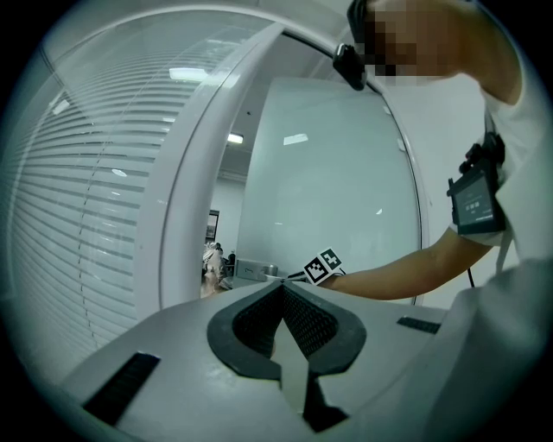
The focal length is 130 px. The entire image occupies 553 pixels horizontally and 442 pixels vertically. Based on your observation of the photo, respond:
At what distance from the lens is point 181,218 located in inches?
5.11

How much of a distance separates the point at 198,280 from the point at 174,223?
0.076m

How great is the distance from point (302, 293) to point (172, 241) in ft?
0.480

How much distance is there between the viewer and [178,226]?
128 mm

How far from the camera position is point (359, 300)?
7.4 cm

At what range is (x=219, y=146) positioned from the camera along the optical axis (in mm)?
163

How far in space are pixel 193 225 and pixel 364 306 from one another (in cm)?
17.6

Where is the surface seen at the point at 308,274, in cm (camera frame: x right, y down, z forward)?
(8.3, 14.7, 33.4)

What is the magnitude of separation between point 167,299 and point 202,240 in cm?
8.7

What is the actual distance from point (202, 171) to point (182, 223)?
0.221ft

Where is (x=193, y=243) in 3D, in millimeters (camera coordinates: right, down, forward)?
(-99, 28, 135)

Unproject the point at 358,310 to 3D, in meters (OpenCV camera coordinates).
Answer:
(0.049, 0.055, 0.063)

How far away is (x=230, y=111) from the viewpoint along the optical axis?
169mm

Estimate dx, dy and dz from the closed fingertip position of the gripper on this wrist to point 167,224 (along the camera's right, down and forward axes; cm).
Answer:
(-13.5, -4.8, 1.3)

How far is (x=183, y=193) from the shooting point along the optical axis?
5.19 inches

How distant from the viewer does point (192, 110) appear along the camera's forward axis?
5.52 inches

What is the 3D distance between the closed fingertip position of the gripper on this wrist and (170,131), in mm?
241

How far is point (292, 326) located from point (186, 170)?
0.647 feet

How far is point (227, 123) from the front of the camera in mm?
170

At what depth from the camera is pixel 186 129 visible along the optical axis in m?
0.136
